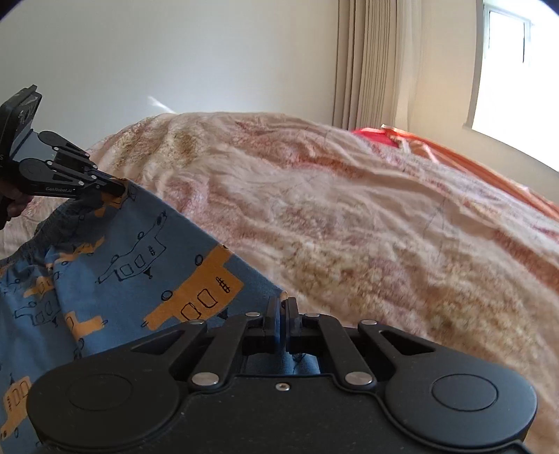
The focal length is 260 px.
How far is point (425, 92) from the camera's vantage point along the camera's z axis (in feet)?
5.971

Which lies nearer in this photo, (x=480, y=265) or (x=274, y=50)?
(x=480, y=265)

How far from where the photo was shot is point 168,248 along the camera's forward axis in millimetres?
195

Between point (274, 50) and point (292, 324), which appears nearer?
point (292, 324)

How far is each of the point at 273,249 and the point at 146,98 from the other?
1406mm

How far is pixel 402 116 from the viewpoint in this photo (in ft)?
6.593

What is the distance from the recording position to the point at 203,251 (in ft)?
0.595

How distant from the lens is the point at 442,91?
5.613 ft

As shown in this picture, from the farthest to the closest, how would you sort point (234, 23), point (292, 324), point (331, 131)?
point (234, 23)
point (331, 131)
point (292, 324)

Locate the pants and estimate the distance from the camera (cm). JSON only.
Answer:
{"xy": [133, 265], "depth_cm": 20.0}

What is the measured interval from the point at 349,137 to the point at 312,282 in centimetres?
47.3

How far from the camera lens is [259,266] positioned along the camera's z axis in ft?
0.753

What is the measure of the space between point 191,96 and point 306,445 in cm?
169.7

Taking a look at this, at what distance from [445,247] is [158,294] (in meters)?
0.292

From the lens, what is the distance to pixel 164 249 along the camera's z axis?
196 millimetres

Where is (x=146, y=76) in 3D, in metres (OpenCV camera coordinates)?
(-0.744, -0.894, 1.070)

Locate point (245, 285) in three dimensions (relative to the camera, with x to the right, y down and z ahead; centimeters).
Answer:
(-2.3, 2.8, 16.2)

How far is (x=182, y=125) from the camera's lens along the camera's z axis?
515 mm
